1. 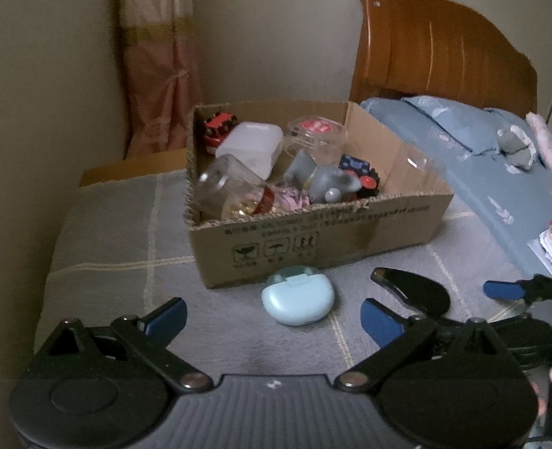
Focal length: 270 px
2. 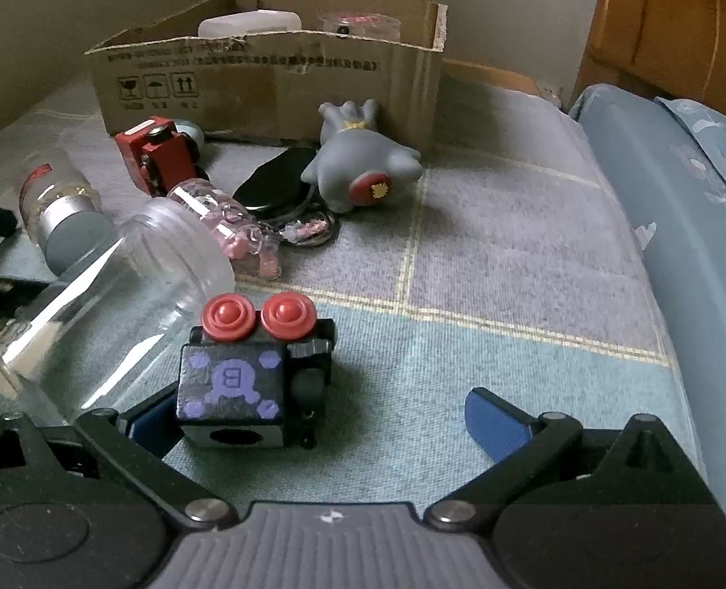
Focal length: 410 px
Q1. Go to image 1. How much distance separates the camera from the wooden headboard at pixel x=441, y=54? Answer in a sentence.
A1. From where the picture was taken, the wooden headboard at pixel x=441, y=54 is about 0.932 metres away.

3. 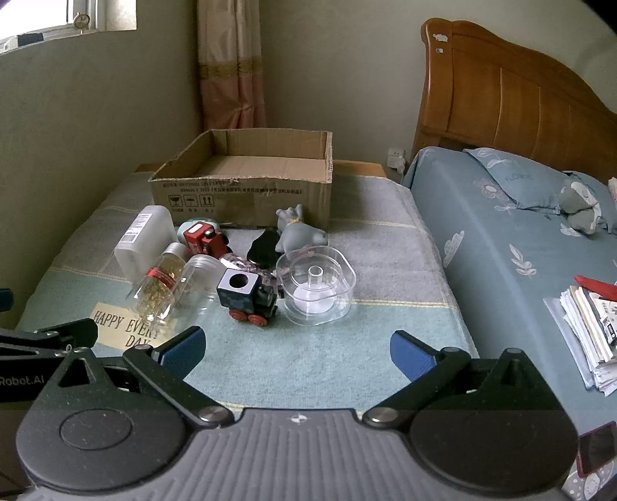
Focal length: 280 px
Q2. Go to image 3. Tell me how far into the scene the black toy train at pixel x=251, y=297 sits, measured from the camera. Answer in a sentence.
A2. The distance between the lens and the black toy train at pixel x=251, y=297 is 0.250 metres.

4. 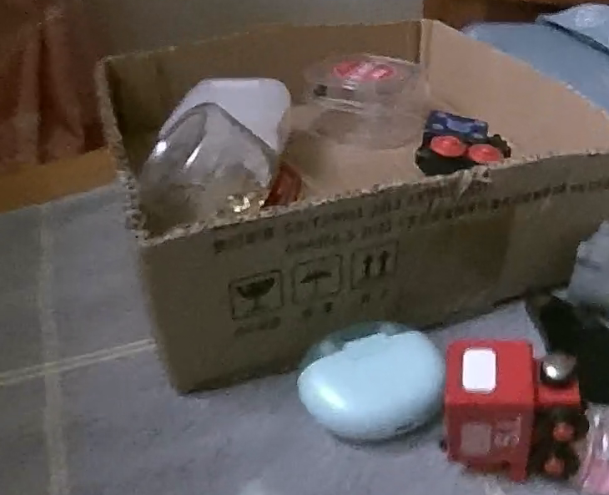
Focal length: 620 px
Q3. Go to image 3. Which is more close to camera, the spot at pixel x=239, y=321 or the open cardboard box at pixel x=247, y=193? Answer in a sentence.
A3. Comparing the spot at pixel x=239, y=321 with the open cardboard box at pixel x=247, y=193, the nearer to the camera is the spot at pixel x=239, y=321.

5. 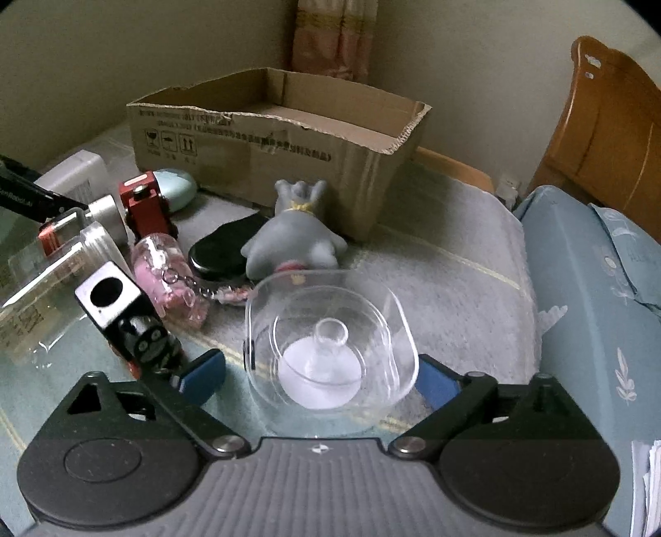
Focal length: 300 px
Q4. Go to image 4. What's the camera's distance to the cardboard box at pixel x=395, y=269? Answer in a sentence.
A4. In camera coordinates, the cardboard box at pixel x=395, y=269 has a depth of 0.246 metres.

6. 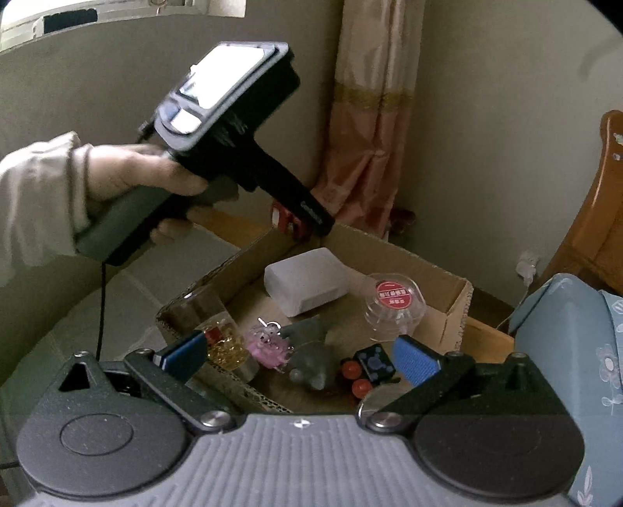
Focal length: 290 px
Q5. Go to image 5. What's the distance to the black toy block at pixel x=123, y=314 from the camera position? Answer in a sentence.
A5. Looking through the camera, the black toy block at pixel x=123, y=314 is about 0.109 metres away.

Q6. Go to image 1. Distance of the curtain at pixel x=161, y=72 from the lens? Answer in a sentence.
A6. Relative to the camera, the curtain at pixel x=161, y=72 sits at a depth of 0.664 metres.

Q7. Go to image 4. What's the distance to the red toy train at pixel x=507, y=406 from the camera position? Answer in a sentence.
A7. Seen from the camera, the red toy train at pixel x=507, y=406 lies at a depth of 0.183 metres.

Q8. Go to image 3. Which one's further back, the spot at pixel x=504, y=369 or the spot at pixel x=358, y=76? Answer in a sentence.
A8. Of the spot at pixel x=504, y=369 and the spot at pixel x=358, y=76, the more distant from the viewpoint is the spot at pixel x=358, y=76.

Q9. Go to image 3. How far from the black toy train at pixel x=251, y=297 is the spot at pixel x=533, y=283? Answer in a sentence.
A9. The spot at pixel x=533, y=283 and the black toy train at pixel x=251, y=297 are 0.608 metres apart.

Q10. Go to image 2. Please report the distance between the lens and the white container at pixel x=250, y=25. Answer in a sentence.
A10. Seen from the camera, the white container at pixel x=250, y=25 lies at a depth of 0.306 metres.

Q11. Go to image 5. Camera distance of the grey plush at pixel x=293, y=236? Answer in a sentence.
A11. The distance from the camera to the grey plush at pixel x=293, y=236 comes out to 0.168 metres.

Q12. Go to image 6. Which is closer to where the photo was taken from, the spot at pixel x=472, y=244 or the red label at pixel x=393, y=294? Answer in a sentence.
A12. Of the spot at pixel x=472, y=244 and the red label at pixel x=393, y=294, the camera is closer to the red label at pixel x=393, y=294.

